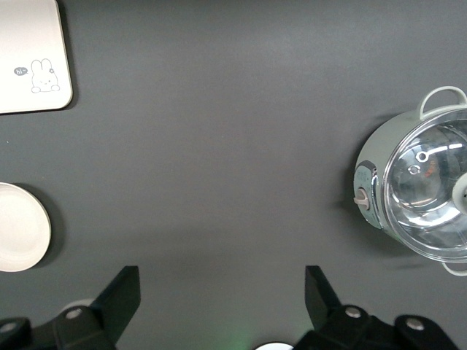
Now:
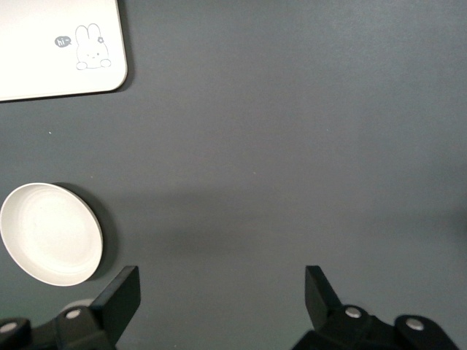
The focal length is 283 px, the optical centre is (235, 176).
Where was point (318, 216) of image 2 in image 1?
[221, 203]
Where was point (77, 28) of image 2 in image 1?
[33, 62]
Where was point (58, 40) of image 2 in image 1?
[16, 70]
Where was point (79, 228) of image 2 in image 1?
[31, 221]
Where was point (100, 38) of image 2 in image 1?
[51, 69]
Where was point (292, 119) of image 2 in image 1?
[197, 130]
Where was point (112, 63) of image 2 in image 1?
[61, 88]
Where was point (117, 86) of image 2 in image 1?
[64, 105]
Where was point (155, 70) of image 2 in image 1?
[94, 93]
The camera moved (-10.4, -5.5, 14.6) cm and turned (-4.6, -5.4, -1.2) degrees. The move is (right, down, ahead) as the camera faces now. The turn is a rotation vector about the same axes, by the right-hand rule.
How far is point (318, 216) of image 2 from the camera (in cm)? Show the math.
In image 1: (221, 203)
Lens distortion: small
With the camera's turn undone = (221, 203) rotated by (4.6, 5.4, 1.2) degrees = (247, 180)
Disparity in x = 247 - 318 = -71 px
Pixels from centre = 247 - 235 = 12 px
Depth = (focal length * move right - pixels from centre * move ahead) / disparity = (283 * (-10.4) - 12 * 14.6) / (-71) = (-2943.2 - 175.2) / (-71) = -3118.4 / (-71) = 43.9 cm
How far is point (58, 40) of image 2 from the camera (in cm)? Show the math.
In image 1: (16, 70)
Lens distortion: small
With the camera's turn undone = (16, 70) rotated by (4.6, 5.4, 1.2) degrees = (52, 47)
Disparity in y = 47 - 40 = 7 px, too small to triangulate
Depth by eye: about 43.0 cm
